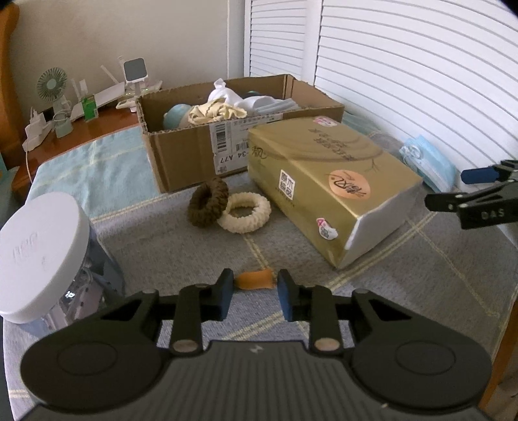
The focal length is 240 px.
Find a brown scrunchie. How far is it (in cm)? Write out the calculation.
Pixel: (209, 200)
Opposite edges: (194, 225), (222, 179)
Apparent size = √((222 − 194)² + (225 − 179)²) = 54 px
Actual size ≈ 4.4 cm
Distance from the camera = focal length × actual size ÷ apparent size = 240 × 4.4 ÷ 54 = 19.6 cm
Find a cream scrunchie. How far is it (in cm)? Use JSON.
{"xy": [251, 222], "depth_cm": 19.1}
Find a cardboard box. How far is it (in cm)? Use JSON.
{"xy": [344, 192], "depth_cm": 14.4}
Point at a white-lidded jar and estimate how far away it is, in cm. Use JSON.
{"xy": [58, 275], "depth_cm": 8.9}
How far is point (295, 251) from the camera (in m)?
0.18
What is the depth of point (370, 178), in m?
0.15
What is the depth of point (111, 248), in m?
0.18
